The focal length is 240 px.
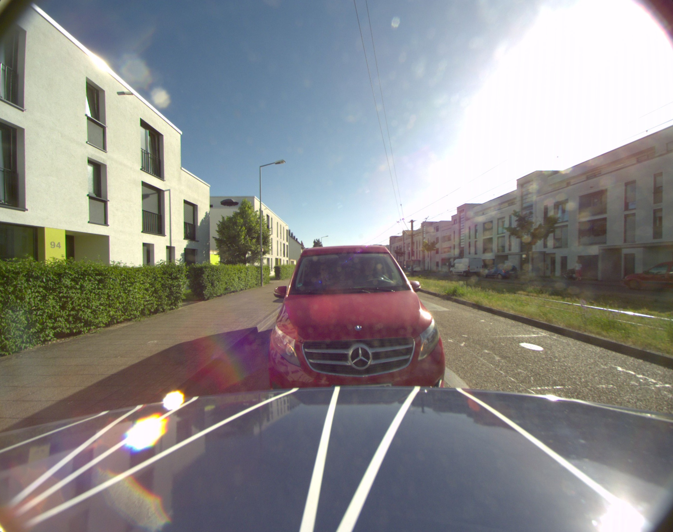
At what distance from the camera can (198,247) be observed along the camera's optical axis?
15.2 meters

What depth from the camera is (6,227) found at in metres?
6.37

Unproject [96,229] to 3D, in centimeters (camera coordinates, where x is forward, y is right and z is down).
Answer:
(876, -893, -144)

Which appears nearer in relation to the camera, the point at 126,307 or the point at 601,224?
the point at 126,307

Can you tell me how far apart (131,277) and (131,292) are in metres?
0.40

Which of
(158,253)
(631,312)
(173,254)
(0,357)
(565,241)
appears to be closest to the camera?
(0,357)

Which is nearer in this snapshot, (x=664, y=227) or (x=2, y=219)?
(x=2, y=219)

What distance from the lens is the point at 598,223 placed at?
2397 centimetres

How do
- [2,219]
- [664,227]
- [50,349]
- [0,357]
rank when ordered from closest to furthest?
[0,357] < [50,349] < [2,219] < [664,227]

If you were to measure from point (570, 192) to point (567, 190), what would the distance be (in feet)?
1.22

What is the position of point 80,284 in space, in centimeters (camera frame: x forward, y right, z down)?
(481, -524, 32)

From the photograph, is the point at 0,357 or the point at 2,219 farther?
the point at 2,219

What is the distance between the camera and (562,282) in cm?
2026

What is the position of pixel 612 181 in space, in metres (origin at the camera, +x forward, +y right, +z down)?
(21.57, 25.09, -7.89)

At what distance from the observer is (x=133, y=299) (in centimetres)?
606

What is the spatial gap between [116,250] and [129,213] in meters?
1.73

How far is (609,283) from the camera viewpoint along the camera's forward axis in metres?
18.4

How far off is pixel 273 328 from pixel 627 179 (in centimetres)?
3255

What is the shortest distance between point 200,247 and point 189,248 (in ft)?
3.86

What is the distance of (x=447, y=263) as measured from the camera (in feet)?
151

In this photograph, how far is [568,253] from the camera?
84.2ft

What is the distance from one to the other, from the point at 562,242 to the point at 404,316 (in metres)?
34.1

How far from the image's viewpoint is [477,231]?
42063mm
